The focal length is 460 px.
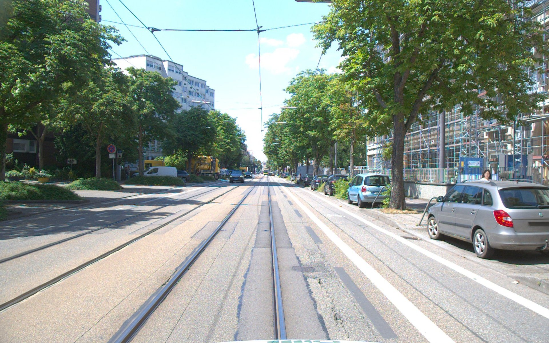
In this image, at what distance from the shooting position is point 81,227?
40.8ft

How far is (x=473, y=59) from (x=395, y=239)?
870 centimetres

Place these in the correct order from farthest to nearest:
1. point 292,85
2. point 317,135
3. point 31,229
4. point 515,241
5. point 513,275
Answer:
1. point 292,85
2. point 317,135
3. point 31,229
4. point 515,241
5. point 513,275

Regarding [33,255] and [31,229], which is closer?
[33,255]

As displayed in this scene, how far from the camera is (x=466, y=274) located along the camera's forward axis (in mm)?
7525

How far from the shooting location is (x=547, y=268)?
8.22 meters

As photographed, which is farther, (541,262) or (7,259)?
(541,262)

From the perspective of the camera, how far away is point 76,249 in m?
8.79

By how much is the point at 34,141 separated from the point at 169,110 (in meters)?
14.5

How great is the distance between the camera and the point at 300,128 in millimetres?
57093

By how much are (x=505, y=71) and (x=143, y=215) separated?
12.9m

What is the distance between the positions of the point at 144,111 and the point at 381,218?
100 ft

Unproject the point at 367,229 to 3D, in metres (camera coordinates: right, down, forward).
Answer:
(2.57, 1.67, 13.40)

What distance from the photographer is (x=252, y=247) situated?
938cm

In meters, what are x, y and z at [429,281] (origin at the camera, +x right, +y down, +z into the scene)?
(2.26, 1.61, 6.93)

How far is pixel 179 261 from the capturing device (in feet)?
25.9

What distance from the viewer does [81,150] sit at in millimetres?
42234

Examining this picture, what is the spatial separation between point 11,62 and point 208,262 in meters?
15.5

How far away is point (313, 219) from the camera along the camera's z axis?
1526 cm

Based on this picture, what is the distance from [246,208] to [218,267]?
12.2m

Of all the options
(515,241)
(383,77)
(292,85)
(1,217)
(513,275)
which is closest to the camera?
(513,275)

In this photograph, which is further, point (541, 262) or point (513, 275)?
point (541, 262)

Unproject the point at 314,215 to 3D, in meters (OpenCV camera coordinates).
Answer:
(1.29, 1.64, 16.86)
